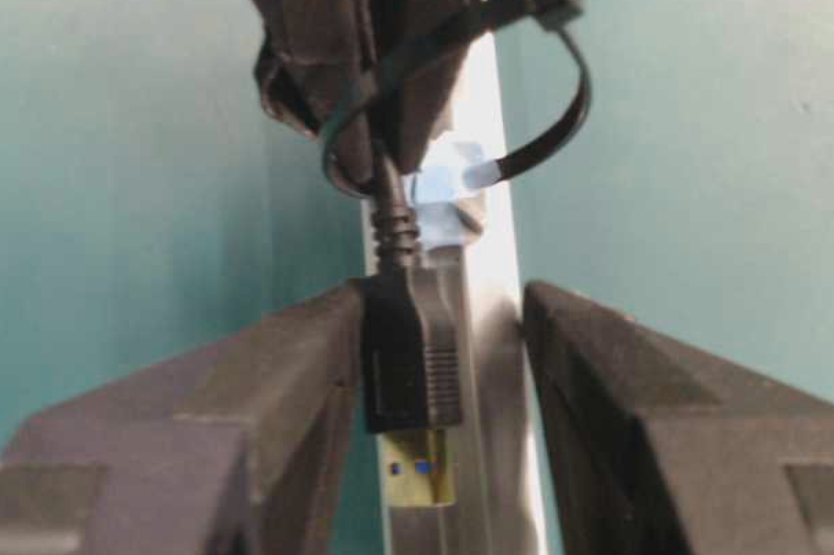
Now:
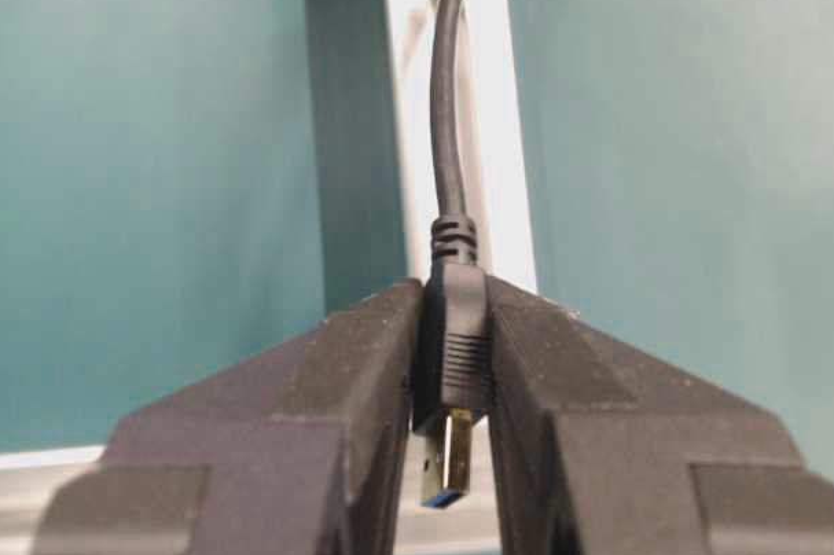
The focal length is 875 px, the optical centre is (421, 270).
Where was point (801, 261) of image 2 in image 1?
out of view
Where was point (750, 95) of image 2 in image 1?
[820, 370]
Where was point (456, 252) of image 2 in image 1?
moved
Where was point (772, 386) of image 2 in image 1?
out of view
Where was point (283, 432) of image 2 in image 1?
on the gripper
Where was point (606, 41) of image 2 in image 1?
[637, 303]
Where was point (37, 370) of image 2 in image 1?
out of view
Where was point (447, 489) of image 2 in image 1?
moved
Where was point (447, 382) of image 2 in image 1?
moved
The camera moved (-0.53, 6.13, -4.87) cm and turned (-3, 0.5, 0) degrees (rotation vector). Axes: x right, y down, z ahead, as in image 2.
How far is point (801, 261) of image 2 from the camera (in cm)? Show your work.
Same point in image 1: out of view, so can't triangulate
Estimated depth ≈ 23.7 cm
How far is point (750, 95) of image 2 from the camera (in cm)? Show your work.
Same point in image 1: (820, 370)
Lens distortion: small
Without the rotation = (820, 370) rotated by (3, -0.5, 0) degrees = (809, 324)
Disparity in y = 324 - 95 = 229 px
Pixels from centre = 324 - 270 = 54 px
Depth = (focal length × move down - pixels from centre × move ahead) / disparity = (875 × 6.13 - 54 × (-4.87)) / 229 = (5363.75 - (-262.98)) / 229 = 5626.73 / 229 = 24.6 cm
